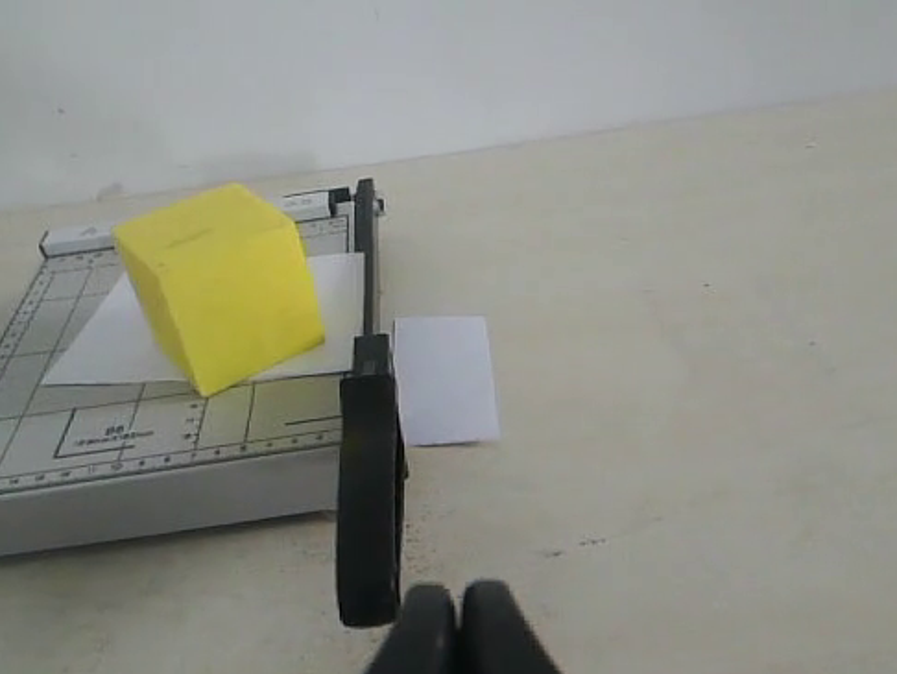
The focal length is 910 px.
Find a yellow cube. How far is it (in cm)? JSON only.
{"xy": [216, 268], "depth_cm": 36.4}
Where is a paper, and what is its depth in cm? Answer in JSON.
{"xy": [442, 351], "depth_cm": 46.2}
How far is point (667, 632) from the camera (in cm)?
31.4
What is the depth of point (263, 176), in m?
0.660
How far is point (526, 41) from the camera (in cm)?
60.8
